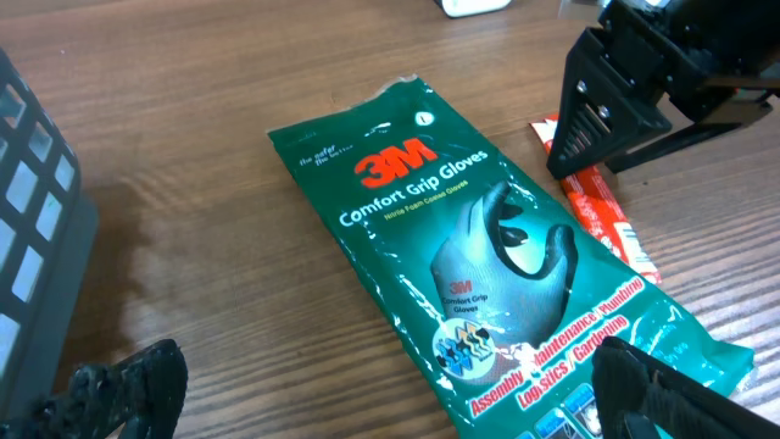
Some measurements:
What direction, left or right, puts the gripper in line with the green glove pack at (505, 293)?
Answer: right
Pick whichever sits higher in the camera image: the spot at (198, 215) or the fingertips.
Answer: the spot at (198, 215)
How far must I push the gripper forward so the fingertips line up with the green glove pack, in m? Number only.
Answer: 0.106
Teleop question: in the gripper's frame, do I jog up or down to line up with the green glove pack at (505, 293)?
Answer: down
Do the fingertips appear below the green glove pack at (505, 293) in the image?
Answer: yes
